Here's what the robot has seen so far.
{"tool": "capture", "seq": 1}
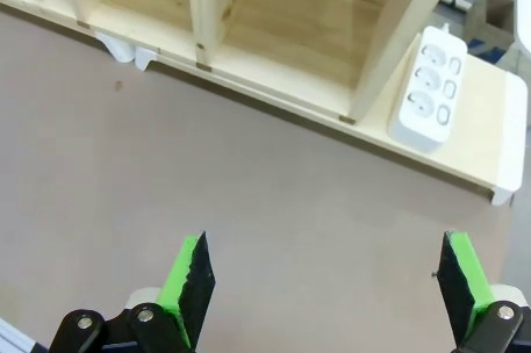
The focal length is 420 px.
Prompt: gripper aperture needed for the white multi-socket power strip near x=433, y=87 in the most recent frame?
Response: 74 mm.

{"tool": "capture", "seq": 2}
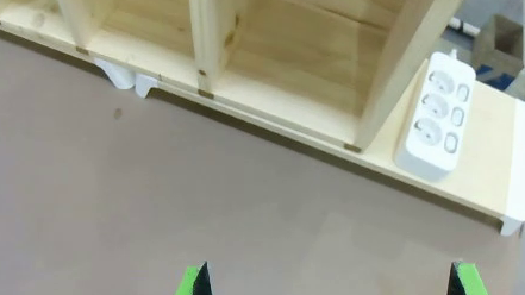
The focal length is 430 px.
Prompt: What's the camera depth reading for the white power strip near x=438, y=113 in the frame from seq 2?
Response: 529 mm.

